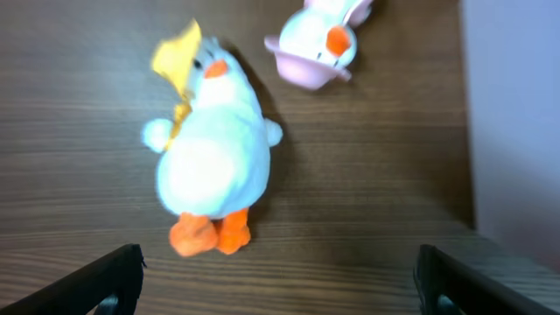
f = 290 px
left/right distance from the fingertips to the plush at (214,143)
Probably 40 millimetres left.
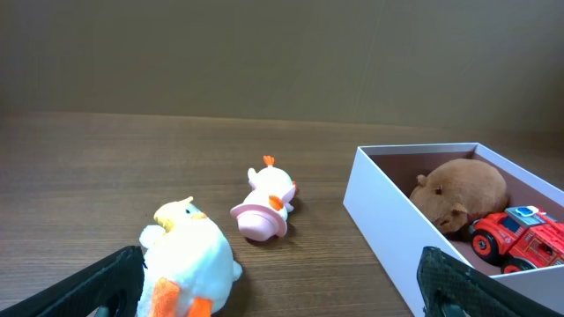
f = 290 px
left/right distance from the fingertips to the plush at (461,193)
Probably 200 millimetres right.
